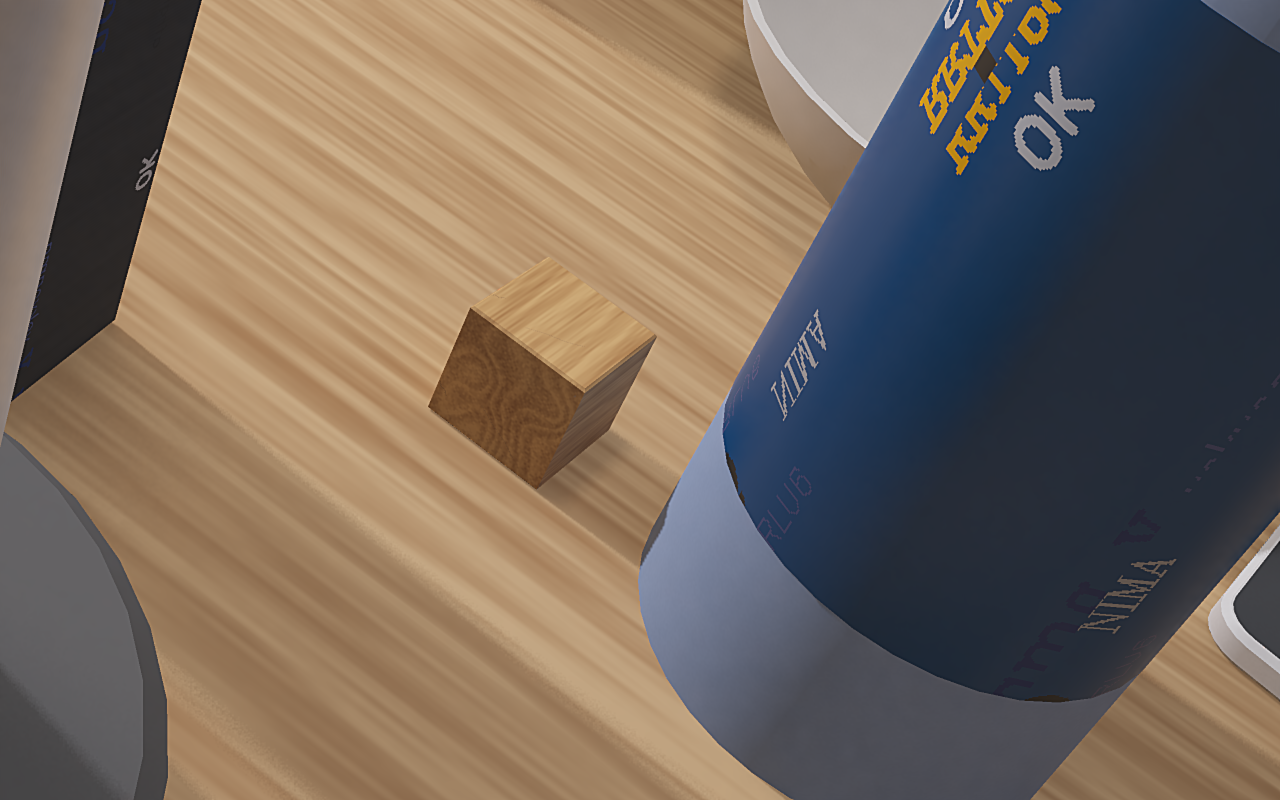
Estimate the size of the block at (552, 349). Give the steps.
Real span ~ 3.7 cm
Endpoints: (482, 447), (595, 291)
Apparent span = sqrt((595 - 482)**2 + (447 - 291)**2) = 193 px
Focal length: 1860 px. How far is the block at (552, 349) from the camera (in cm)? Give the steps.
Depth = focal length * real span / apparent span = 1860 * 3.7 / 193 = 35.7 cm
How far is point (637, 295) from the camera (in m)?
0.414
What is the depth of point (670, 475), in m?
0.374
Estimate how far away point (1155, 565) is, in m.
0.284
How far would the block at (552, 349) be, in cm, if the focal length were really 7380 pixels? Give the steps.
Depth = focal length * real span / apparent span = 7380 * 3.7 / 193 = 141.5 cm
